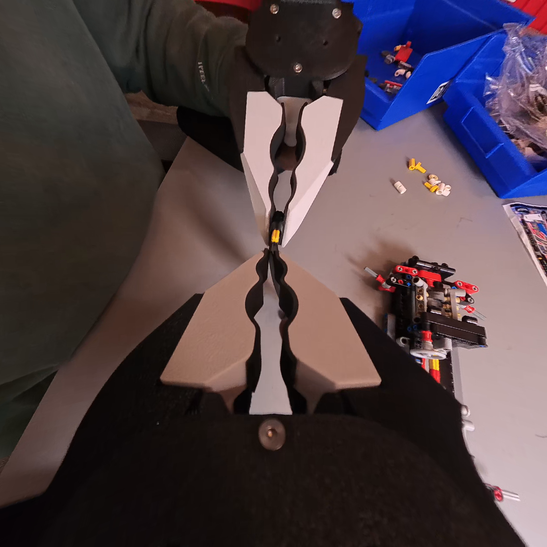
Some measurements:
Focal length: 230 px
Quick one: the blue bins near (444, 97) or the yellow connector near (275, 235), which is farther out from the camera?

The blue bins.

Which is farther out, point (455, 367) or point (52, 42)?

Point (455, 367).

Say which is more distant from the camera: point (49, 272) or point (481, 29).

Point (481, 29).

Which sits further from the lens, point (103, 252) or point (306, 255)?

Point (306, 255).

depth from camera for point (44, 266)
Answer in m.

0.163m.

